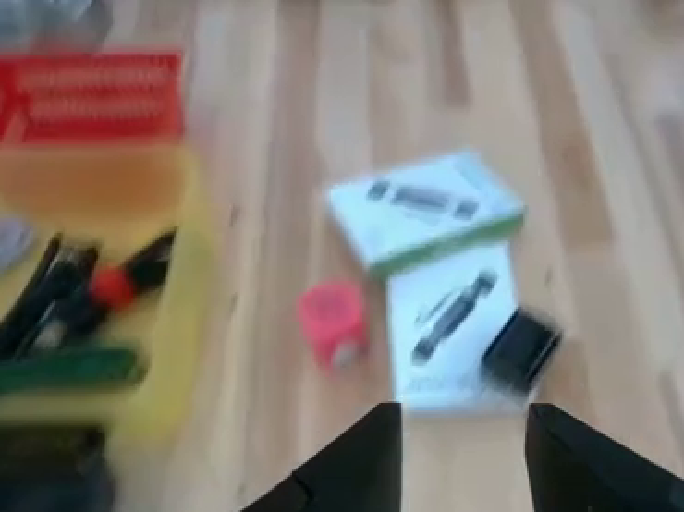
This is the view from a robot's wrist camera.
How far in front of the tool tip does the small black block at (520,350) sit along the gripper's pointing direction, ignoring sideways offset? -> Around 213 millimeters forward.
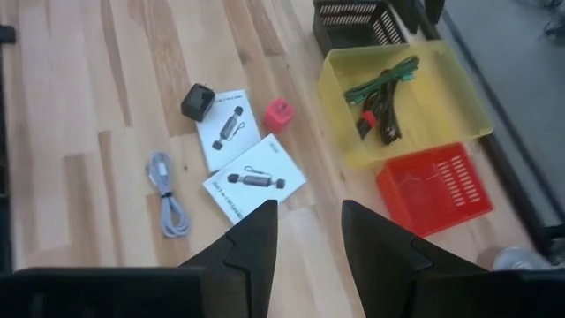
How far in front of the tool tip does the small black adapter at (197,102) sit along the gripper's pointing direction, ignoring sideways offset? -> Around 285 millimeters forward.
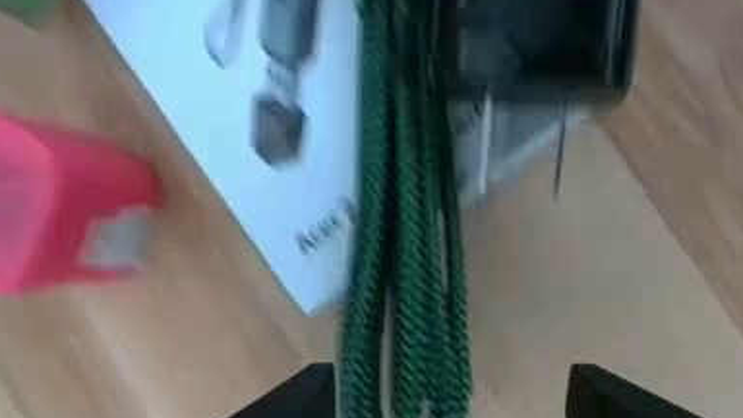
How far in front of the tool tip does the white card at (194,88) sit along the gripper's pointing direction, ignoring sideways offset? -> Around 45 millimeters forward.
